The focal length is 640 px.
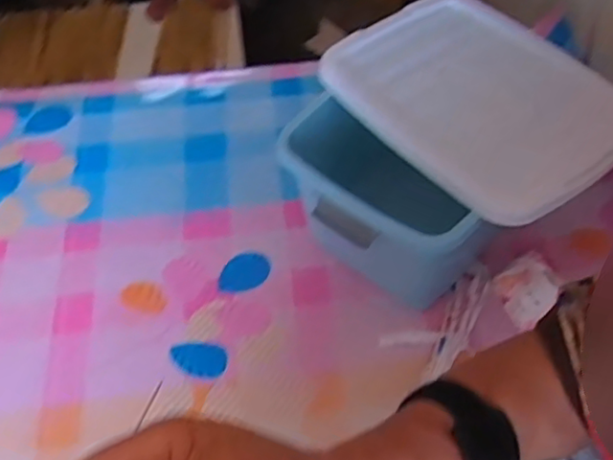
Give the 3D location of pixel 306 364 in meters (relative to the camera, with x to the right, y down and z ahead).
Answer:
(0.000, 0.194, 0.926)

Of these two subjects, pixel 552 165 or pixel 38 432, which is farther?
pixel 38 432

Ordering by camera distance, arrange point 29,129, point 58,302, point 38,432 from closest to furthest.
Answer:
1. point 38,432
2. point 58,302
3. point 29,129

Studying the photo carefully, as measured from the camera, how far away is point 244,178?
1.112 metres

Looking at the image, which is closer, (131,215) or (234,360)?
(234,360)

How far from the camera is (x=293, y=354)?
936 mm

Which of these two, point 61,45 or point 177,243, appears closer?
point 177,243

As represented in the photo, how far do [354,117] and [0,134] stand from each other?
71.0cm

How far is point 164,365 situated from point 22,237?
0.349m

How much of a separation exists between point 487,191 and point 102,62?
5.597 feet

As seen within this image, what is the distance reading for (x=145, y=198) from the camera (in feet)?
3.625

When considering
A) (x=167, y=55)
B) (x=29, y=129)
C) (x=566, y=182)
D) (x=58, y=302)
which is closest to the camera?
(x=566, y=182)

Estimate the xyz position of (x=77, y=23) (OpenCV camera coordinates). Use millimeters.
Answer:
(-720, -651, 2081)

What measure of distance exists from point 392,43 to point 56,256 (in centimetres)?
62.4

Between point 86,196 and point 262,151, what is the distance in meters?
0.306

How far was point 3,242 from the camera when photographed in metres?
1.068

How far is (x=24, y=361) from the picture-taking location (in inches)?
37.18

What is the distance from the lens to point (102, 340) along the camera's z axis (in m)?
0.957

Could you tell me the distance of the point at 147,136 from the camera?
1201 millimetres

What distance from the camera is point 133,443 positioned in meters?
0.247

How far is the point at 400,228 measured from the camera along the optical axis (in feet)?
2.555

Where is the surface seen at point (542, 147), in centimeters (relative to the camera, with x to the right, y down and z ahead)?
(29.7, -10.4, 78.7)

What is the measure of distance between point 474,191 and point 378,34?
12.26 inches
